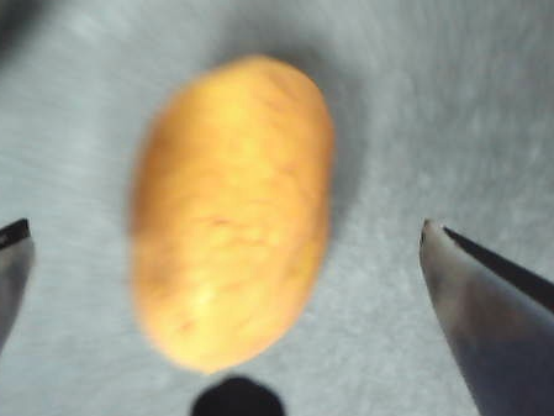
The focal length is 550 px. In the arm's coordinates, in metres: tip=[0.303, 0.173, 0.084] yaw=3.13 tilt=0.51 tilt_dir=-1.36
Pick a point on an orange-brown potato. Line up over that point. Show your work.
Orange-brown potato: pixel (232, 196)
Spot straight below the gripper: (233, 231)
Gap right in the image ≈ 0.000 m
Gap up in the image ≈ 0.009 m
Image right, in the arm's axes = (cos(yaw), sin(yaw)) = (cos(3.13), sin(3.13)) = (-1.000, 0.012)
Image up, in the arm's axes = (-sin(yaw), cos(yaw)) = (-0.012, -1.000)
Move = gap right · image right + gap up · image up = 0.000 · (-1.000, 0.012) + 0.009 · (-0.012, -1.000) = (0.000, -0.009) m
New position = tip + move = (0.303, 0.173) + (0.000, -0.009) = (0.303, 0.164) m
Distance to move = √(0.000² + (-0.009)²) = 0.009 m
Lined up to begin with (within 0.02 m)? 0.009 < 0.02, so yes
